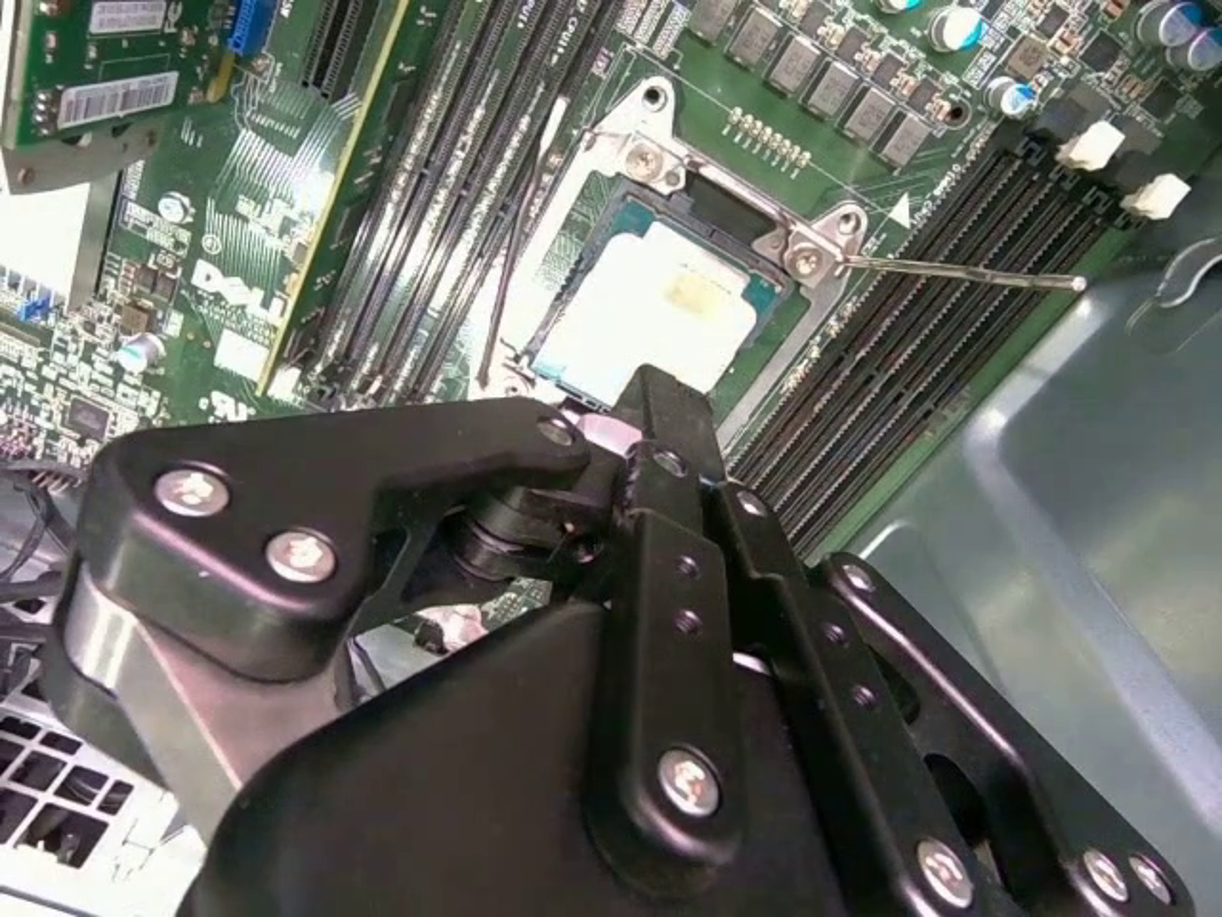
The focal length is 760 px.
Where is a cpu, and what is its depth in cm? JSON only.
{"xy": [650, 316], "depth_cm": 19.4}
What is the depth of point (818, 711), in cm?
8.4
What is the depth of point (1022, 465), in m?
0.190
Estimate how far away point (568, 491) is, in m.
0.113
